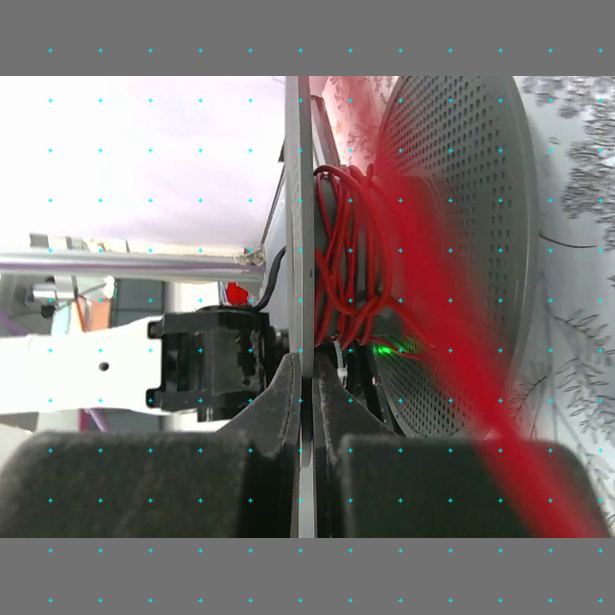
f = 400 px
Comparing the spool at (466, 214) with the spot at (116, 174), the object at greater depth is the spot at (116, 174).
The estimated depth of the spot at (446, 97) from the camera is 18.1 cm.
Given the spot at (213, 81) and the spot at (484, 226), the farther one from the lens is the spot at (213, 81).
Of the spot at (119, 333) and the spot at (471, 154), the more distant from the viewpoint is the spot at (119, 333).
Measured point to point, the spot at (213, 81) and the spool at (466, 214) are 37.4 cm apart.
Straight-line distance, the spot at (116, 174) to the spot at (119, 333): 32.7 cm.
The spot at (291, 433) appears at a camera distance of 7.6 cm.
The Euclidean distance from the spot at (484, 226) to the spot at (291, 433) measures 12.5 cm.
